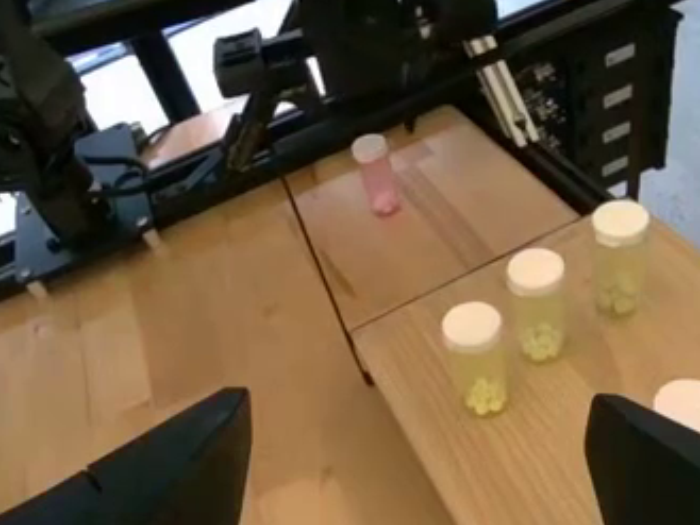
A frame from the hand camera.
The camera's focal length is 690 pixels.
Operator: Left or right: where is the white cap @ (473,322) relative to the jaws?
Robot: Right.
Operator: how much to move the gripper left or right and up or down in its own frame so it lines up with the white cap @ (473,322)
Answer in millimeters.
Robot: Right: 41 millimeters / down: 58 millimeters.
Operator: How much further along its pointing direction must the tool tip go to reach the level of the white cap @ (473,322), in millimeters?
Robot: 198 millimeters.
